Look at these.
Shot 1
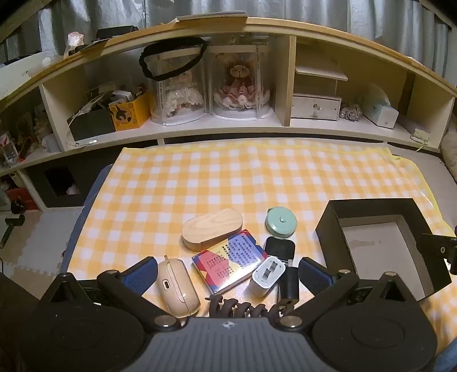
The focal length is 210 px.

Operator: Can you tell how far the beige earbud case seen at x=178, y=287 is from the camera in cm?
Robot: 22.6
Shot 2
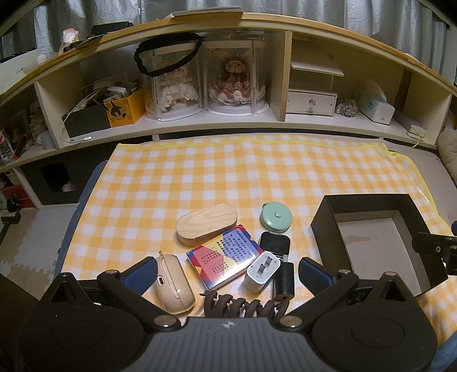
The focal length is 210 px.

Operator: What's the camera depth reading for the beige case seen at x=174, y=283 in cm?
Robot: 22.5
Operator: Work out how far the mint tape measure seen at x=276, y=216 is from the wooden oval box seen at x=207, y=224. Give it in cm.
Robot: 10.5
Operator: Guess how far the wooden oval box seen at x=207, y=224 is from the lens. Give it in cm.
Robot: 29.8
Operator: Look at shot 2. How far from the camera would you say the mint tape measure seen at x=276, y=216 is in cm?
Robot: 31.9
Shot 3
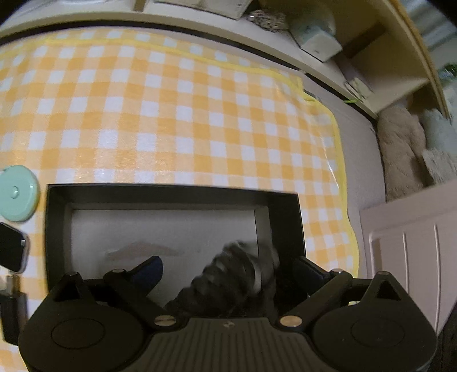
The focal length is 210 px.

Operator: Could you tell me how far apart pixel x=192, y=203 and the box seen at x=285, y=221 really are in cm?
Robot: 8.7
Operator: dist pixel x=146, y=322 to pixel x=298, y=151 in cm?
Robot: 28.4
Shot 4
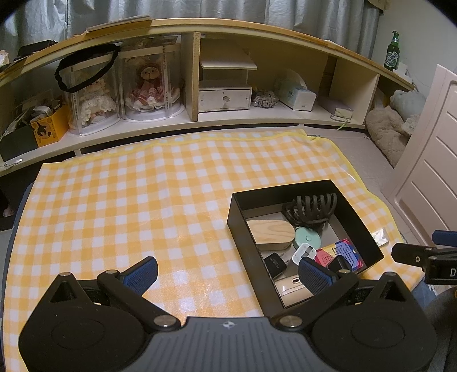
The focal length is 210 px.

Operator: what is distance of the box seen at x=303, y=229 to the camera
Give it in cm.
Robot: 34.9
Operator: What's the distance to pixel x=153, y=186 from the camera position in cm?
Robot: 37.6
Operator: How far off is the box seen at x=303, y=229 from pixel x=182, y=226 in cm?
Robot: 20.1
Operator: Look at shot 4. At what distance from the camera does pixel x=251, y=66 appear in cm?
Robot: 50.8
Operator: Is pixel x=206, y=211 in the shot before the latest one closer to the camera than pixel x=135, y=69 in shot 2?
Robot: Yes
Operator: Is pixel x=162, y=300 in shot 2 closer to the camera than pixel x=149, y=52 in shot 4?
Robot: Yes
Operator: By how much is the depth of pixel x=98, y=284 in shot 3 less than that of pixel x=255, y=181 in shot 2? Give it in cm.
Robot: 28.8
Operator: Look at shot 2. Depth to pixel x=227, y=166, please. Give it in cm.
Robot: 39.7
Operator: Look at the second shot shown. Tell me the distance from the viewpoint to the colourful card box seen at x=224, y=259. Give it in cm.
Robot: 27.1
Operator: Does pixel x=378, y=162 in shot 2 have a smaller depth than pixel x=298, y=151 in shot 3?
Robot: No
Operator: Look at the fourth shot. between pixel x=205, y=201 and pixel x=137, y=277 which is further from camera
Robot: pixel x=205, y=201
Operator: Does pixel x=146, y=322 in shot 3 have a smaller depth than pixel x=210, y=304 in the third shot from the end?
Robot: Yes
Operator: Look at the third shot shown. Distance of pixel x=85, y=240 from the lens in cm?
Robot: 15.2
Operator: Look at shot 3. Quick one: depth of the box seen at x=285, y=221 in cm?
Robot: 19.3
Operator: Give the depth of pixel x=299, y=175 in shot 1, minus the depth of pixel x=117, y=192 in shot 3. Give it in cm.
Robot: 26.1
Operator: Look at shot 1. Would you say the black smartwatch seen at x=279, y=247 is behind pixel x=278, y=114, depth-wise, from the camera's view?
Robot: No
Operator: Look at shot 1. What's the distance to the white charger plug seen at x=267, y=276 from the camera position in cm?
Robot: 23.7
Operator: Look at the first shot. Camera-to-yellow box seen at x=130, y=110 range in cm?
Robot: 52.1
